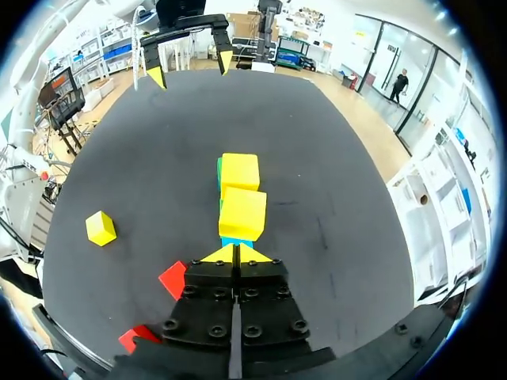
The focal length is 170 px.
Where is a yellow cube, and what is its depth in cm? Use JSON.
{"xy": [242, 218], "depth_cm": 11.0}
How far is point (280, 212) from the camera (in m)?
0.21
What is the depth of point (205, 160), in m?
0.25
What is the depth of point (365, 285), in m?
0.15
